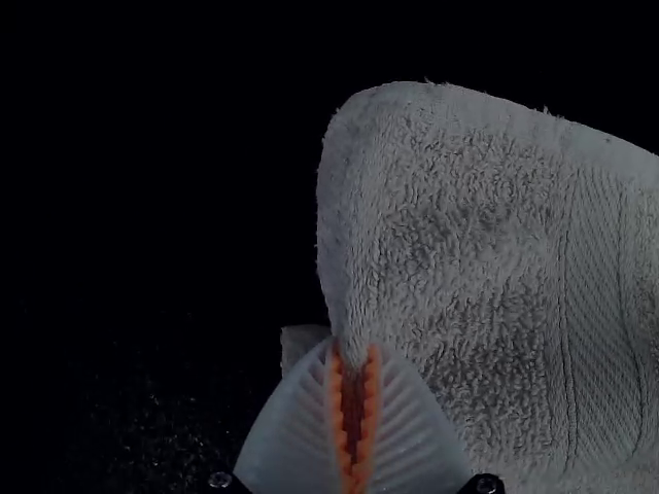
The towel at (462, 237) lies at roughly 15 cm from the camera.
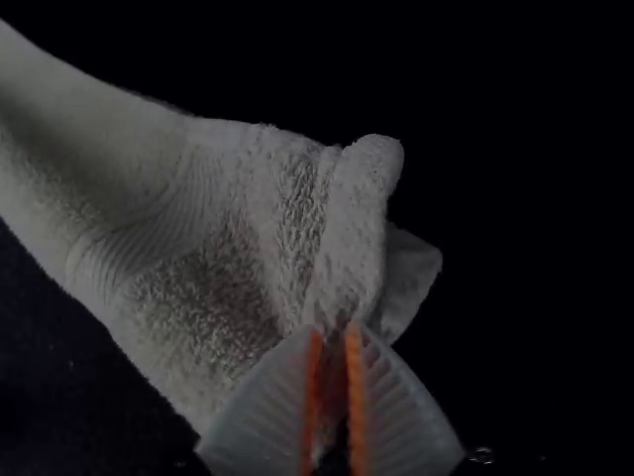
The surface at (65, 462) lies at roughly 24 cm from the camera.
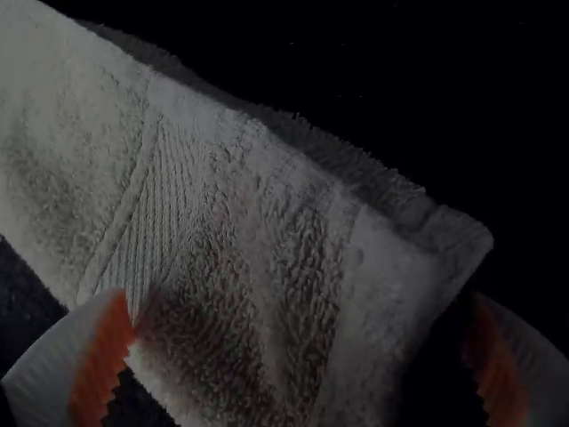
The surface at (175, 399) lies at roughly 13 cm from the camera.
